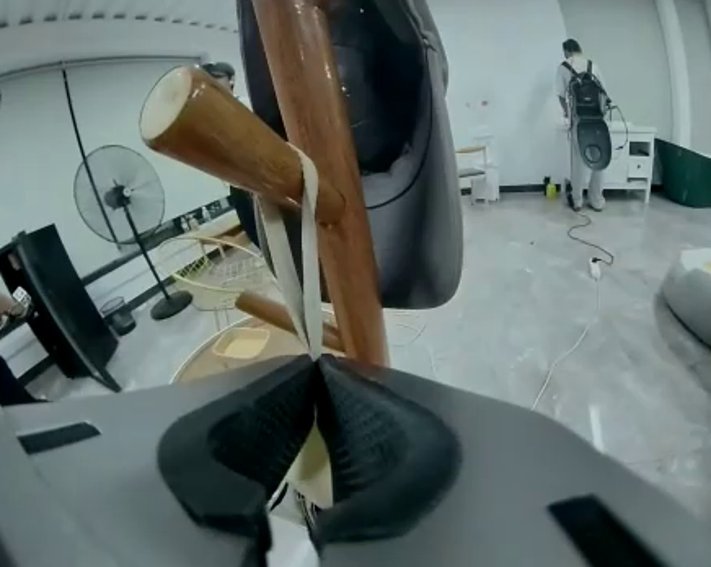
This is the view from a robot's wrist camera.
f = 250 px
Is it the case that the spot at (x=95, y=155) lies farther from the camera than the spot at (x=496, y=72)? (yes/no) Answer: no
Is it the case that the spot at (x=93, y=241) lies farther from the camera than the spot at (x=459, y=83)? (yes/no) Answer: no
Is it the case that the spot at (x=149, y=375) lies farther from the camera than the spot at (x=201, y=272)? (yes/no) Answer: no
Estimate the distance from the camera to the spot at (x=129, y=74). Reply in plain English. Answer: The range from the camera to the spot at (x=129, y=74) is 2.0 m.
From the spot at (x=129, y=74), how far is the spot at (x=459, y=83)? Reply in plain English. Answer: The Euclidean distance from the spot at (x=129, y=74) to the spot at (x=459, y=83) measures 5.9 m.
how far away is the spot at (x=496, y=72) from the spot at (x=93, y=241)
Reply in plain English. Answer: distance from the spot at (x=93, y=241) to the spot at (x=496, y=72) is roughly 7.2 m
